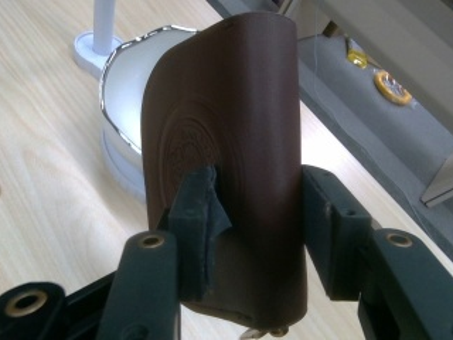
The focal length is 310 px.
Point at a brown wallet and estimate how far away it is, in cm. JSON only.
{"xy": [221, 102], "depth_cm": 9.2}
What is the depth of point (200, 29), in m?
0.474
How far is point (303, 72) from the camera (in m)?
1.822
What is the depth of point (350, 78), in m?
2.004
